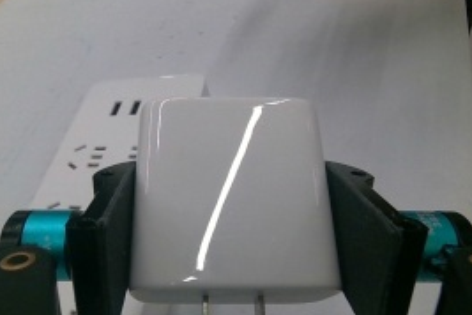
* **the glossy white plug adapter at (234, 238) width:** 1.6 inches
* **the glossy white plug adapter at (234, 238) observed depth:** 3.0 inches
